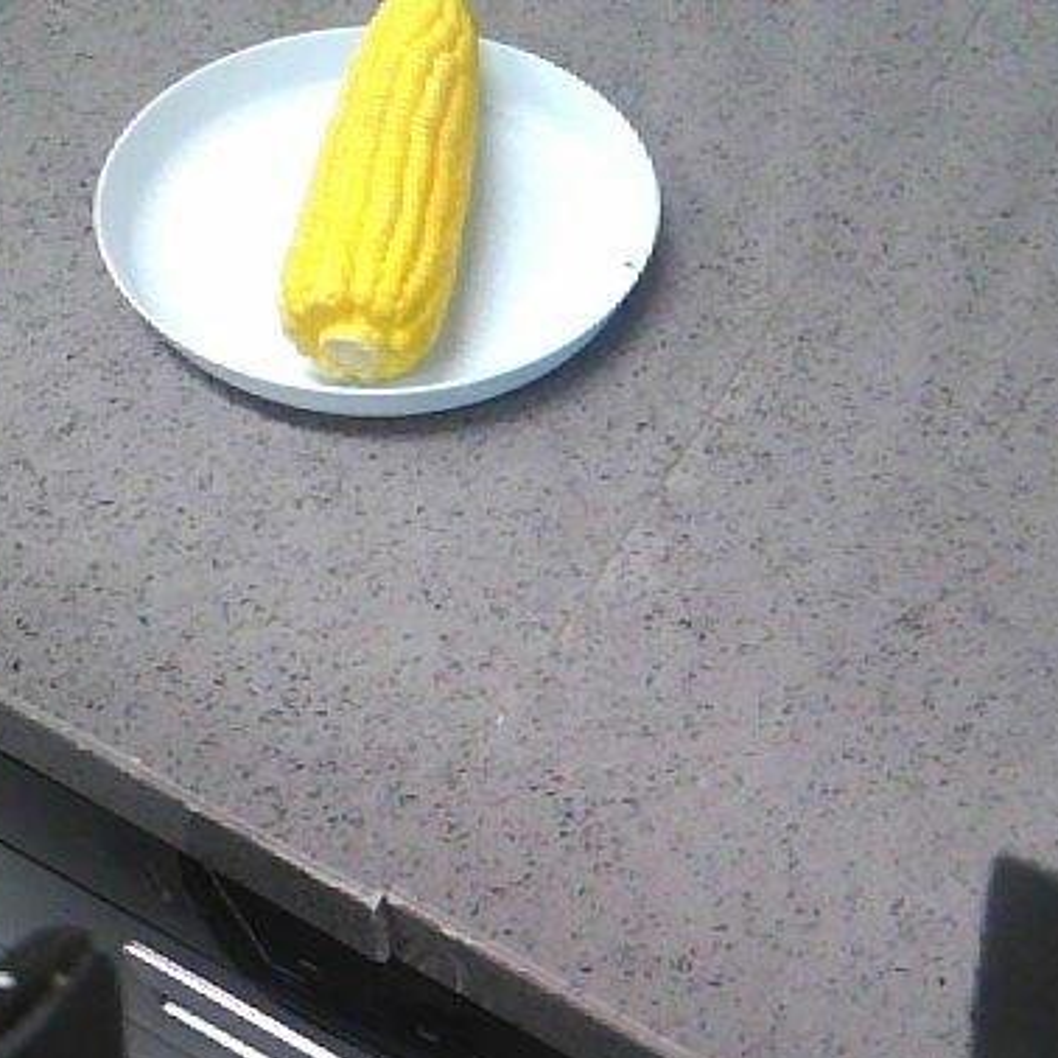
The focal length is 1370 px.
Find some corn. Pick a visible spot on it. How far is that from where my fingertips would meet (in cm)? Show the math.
Where the fingertips would meet: at (566, 1017), depth: about 11.7 cm
Corn: at (376, 253), depth: about 40.2 cm
Forward = object depth - fingertip depth = 40.2 - 11.7 = 28.5 cm
Right of the fingertips: about -4.8 cm
Down from the fingertips: about -14.4 cm
Distance = sqrt(forward^2 + right^2 + down^2) = sqrt(28.5^2 + (-4.8)^2 + (-14.4)^2) = 32.3 cm
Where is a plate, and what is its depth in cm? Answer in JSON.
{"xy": [208, 174], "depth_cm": 48.1}
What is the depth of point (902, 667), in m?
0.382
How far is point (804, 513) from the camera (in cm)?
41.1
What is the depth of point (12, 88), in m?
0.513
